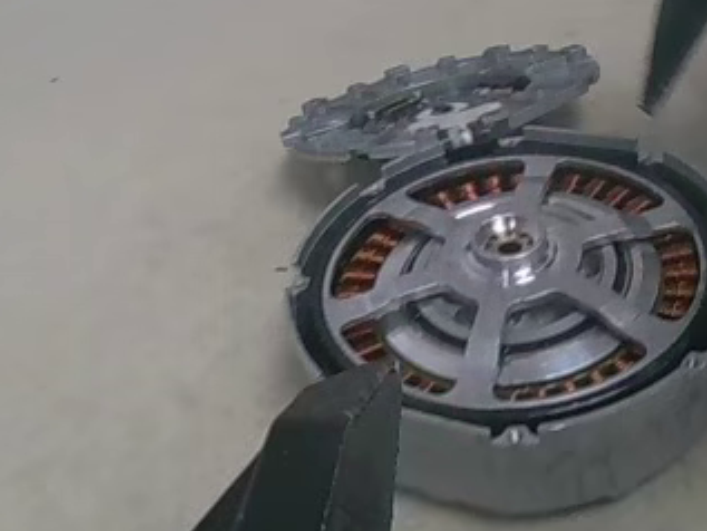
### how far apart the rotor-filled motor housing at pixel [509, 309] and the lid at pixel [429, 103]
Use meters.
0.096 meters or so.

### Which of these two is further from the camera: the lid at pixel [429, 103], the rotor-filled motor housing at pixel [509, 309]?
Farther: the lid

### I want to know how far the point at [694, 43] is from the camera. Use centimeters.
Maybe 16.6 centimeters.

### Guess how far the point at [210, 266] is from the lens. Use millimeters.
Roughly 252 millimeters from the viewpoint.

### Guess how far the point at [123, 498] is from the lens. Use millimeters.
That's 195 millimeters.

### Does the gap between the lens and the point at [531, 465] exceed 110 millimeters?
Yes.

